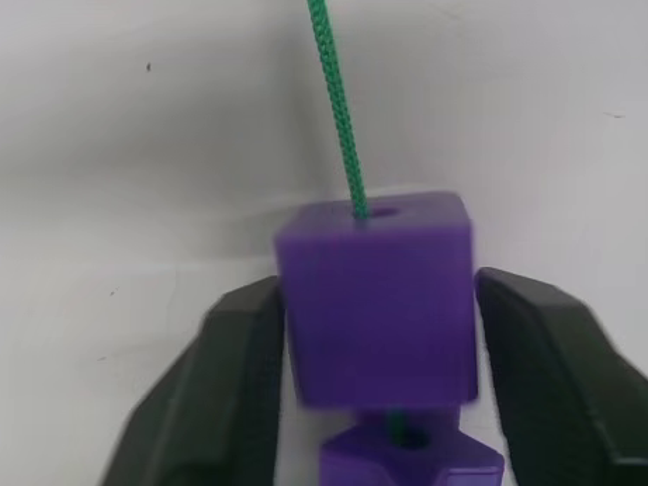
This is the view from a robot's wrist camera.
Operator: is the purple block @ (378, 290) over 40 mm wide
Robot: no
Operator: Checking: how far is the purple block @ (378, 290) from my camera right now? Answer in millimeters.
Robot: 85 mm
